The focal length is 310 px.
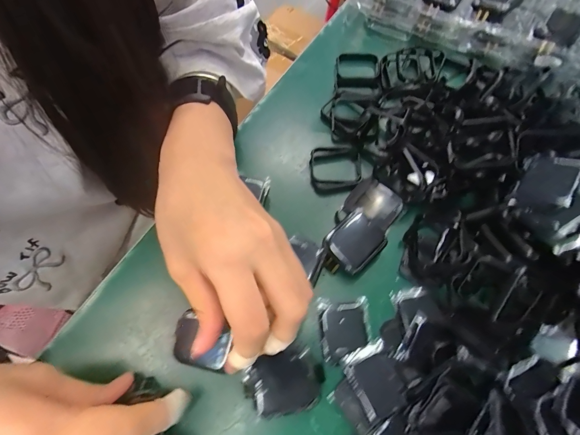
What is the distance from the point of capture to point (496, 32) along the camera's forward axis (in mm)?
303

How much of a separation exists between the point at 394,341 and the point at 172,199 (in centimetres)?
17.6

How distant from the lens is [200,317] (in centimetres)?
18.4

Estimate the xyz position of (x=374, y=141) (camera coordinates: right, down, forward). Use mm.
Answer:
(75, -68, 277)

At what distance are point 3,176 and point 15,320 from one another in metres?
0.23

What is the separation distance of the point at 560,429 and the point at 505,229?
11.6 centimetres

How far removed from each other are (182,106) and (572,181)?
0.912 feet

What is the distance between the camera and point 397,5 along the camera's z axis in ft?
1.09

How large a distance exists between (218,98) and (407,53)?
20.4cm

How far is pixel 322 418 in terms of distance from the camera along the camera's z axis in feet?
0.67

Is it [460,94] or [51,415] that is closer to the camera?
[51,415]

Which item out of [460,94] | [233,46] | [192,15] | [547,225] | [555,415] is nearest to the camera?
[555,415]

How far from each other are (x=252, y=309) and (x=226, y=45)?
0.732ft

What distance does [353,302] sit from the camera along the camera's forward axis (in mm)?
226

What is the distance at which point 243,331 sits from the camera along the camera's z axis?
153 millimetres

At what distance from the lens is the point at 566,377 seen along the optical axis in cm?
18.1

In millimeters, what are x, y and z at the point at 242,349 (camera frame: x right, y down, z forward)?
(-24, 67, 157)

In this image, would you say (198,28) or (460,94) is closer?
(198,28)

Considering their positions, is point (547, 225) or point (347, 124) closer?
point (547, 225)

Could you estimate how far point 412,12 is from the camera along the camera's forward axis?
1.068 feet

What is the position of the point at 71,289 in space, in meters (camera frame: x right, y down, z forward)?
(-0.198, 0.066, 0.282)

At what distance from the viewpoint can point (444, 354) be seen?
7.90 inches

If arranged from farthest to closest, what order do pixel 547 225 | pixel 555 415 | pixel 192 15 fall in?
pixel 192 15
pixel 547 225
pixel 555 415
